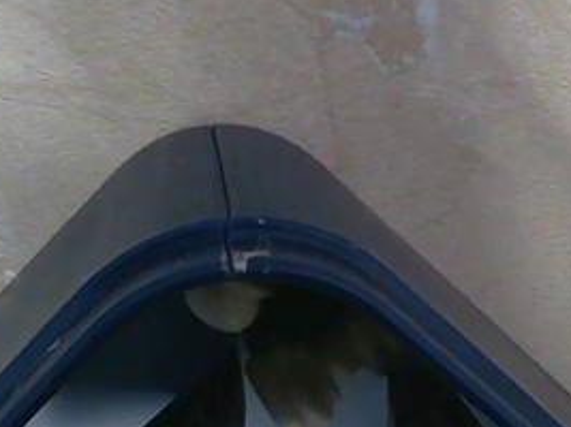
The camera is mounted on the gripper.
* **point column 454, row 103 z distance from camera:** 15 cm.
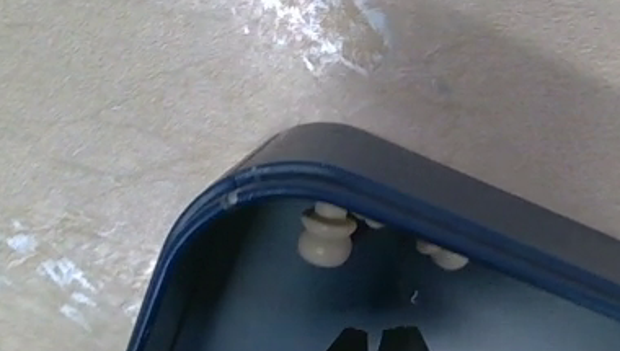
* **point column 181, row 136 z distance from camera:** 16 cm.
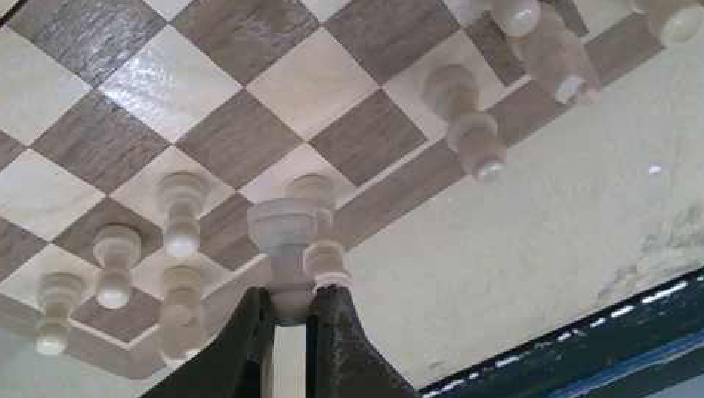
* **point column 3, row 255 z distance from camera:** 22 cm.
